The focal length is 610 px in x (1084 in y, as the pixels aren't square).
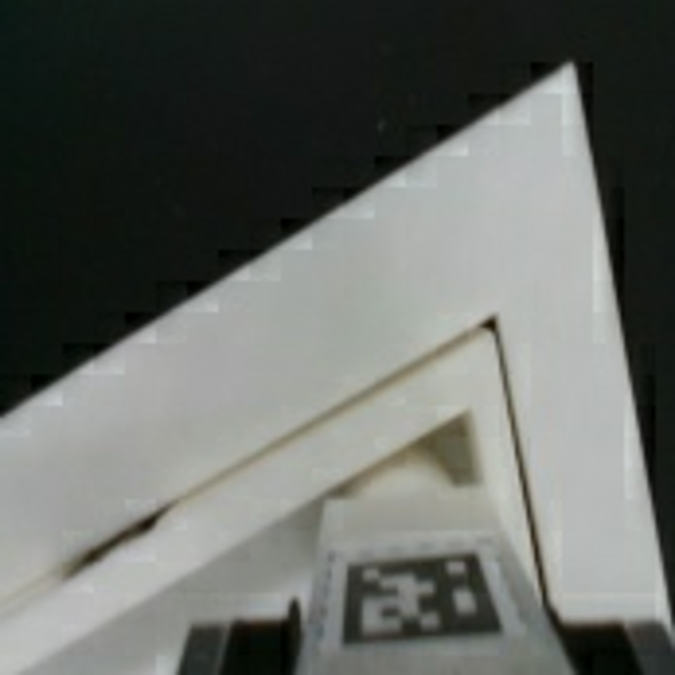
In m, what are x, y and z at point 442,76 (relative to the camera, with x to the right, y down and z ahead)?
(0.024, -0.033, 0.138)

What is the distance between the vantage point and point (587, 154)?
0.355ft

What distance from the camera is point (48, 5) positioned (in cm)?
15.1

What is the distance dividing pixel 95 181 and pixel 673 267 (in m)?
0.14

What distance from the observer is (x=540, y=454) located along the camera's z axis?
0.371 ft

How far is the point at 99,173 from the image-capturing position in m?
0.15

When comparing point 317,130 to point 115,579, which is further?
point 317,130

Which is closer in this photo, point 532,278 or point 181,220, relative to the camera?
point 532,278

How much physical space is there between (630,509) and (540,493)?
16 mm

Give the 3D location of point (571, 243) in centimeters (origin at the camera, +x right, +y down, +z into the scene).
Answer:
(4.3, -1.0, 11.0)

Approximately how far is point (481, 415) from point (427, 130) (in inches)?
1.75

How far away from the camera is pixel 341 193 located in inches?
5.68

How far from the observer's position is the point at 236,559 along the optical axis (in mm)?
125

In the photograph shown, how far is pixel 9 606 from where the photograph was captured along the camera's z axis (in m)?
0.13

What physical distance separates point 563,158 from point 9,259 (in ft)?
0.43

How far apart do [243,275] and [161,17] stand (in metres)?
0.05

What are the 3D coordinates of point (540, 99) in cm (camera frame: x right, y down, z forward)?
(3.7, -2.4, 10.9)

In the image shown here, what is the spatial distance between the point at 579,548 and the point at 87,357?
0.383 feet

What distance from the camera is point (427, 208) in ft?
0.37

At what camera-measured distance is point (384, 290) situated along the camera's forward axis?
0.12 m
